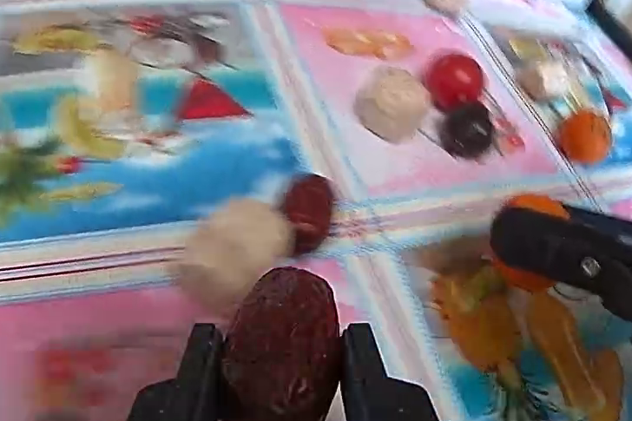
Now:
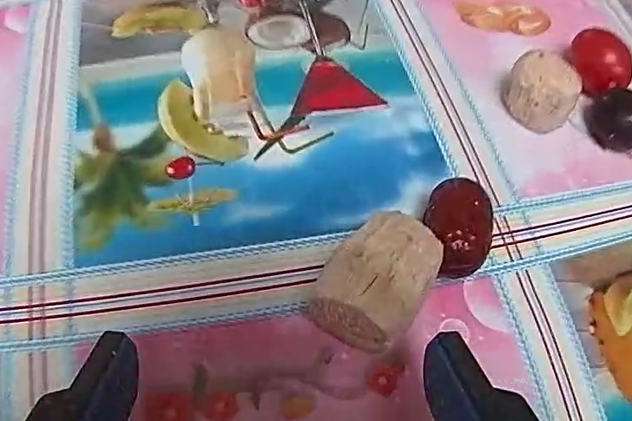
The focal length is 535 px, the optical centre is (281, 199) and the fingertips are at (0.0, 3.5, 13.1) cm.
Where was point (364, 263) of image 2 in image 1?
[222, 242]
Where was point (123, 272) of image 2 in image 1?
[20, 249]
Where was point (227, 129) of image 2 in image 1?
[110, 134]
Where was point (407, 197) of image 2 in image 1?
[266, 191]
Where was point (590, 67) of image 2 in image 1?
[444, 85]
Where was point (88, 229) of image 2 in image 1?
out of view
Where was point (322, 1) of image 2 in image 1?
[202, 27]
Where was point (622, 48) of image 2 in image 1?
[476, 69]
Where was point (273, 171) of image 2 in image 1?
[150, 168]
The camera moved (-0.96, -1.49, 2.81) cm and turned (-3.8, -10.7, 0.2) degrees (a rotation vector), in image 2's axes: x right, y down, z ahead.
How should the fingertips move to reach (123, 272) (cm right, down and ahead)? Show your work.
Match in image 1: (20, 249)
Lens distortion: significant, but it mostly cancels in the depth
With the camera's turn undone = (20, 249) rotated by (3.8, 10.7, -0.2) degrees = (135, 212)
Parallax in y = 212 − 272 = -60 px
Pixels from centre = 212 − 199 = 13 px
Depth = (focal length × move down − pixels from centre × move ahead) ÷ parallax = (535 × (-1.49) − 13 × 2.81) ÷ (-60) = (-797.15 − 36.53) ÷ (-60) = -833.68 ÷ (-60) = 13.9 cm
Right of the camera ≈ -4.3 cm
Down from the camera ≈ 2.0 cm
Offset = (right, down, depth) − fingertips = (-4.3, 2.0, 13.9) − (0.0, 3.5, 13.1) = (-4.3, -1.5, 0.8) cm
Would closing now pinch that exact spot? maybe
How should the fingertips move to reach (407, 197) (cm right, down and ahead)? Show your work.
Match in image 1: (266, 191)
Lens distortion: small
With the camera's turn undone = (266, 191) rotated by (3.8, 10.7, -0.2) degrees = (367, 155)
Parallax in y = 155 − 197 = -42 px
Pixels from centre = 155 − 199 = -44 px
Depth = (focal length × move down − pixels from centre × move ahead) ÷ parallax = (535 × (-1.49) − (-44) × 2.81) ÷ (-42) = (-797.15 − (-123.64)) ÷ (-42) = -673.51 ÷ (-42) = 16.0 cm
Right of the camera = (x − centre x) × depth ÷ focal length = (407 − 281) × 16.0 ÷ 535 = 3.8 cm
Down from the camera = (y − centre y) × depth ÷ focal length = (197 − 199) × 16.0 ÷ 535 = -0.1 cm
Offset = (right, down, depth) − fingertips = (3.8, -0.1, 16.0) − (0.0, 3.5, 13.1) = (3.8, -3.6, 2.9) cm
Would closing now pinch that exact spot? no
